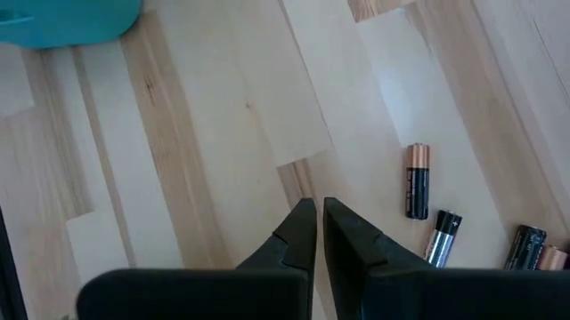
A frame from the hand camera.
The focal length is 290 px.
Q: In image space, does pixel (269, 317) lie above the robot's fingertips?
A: No.
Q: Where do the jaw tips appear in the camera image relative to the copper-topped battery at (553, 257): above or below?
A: The jaw tips appear above the copper-topped battery at (553, 257) in the camera image.
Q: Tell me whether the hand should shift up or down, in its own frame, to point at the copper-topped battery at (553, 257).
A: The gripper should go down.
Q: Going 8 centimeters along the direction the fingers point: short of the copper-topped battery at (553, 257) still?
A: no
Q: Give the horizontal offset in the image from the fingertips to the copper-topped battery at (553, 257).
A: For the copper-topped battery at (553, 257): 15.3 centimeters right.
